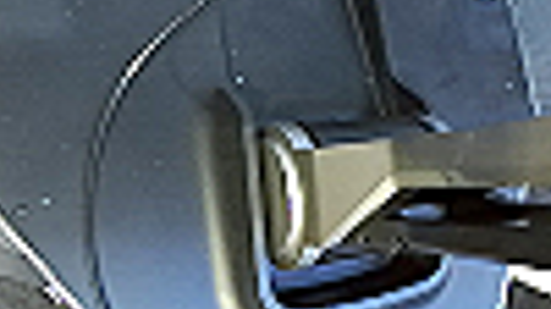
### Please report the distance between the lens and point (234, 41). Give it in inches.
Approx. 20.4 in.

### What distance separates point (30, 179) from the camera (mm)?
Approx. 390 mm.

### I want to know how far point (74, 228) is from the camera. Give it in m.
Approx. 0.395 m.

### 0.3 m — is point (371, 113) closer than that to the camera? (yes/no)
No.

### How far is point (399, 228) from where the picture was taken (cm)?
Approx. 31.9 cm.

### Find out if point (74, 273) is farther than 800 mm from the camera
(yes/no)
No.

